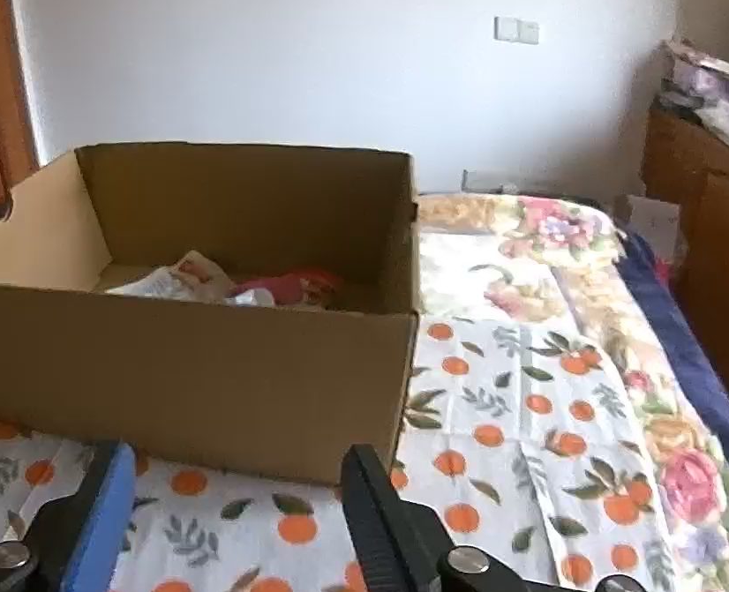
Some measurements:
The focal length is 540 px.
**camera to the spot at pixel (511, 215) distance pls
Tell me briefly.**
Roughly 124.2 centimeters from the viewpoint.

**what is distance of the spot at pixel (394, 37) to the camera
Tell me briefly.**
Looks like 179.1 centimeters.

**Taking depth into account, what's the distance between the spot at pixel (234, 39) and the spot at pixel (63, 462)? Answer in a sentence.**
That's roughly 186.4 centimeters.

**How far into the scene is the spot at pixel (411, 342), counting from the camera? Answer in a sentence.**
It's about 23.3 centimeters away.

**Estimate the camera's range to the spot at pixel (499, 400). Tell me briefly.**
36.2 centimeters from the camera.

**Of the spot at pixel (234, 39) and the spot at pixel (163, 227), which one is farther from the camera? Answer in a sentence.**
The spot at pixel (234, 39) is the farther one.

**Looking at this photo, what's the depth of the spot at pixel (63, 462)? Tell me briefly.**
Maybe 28.0 centimeters.

